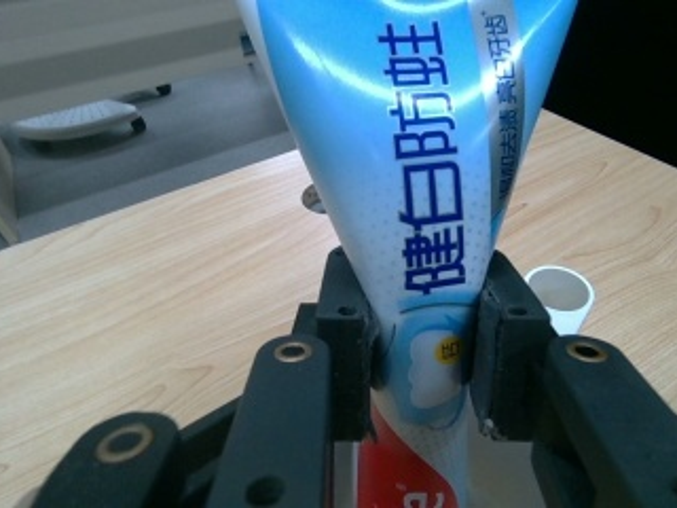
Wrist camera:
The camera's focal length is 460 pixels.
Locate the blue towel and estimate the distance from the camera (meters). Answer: I can't find the blue towel in this picture.
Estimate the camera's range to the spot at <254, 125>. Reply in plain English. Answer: The distance from the camera to the spot at <254, 125> is 1.833 m.
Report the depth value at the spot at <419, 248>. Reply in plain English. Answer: From the viewpoint of this photo, the spot at <419, 248> is 0.079 m away.
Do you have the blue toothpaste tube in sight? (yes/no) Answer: Yes
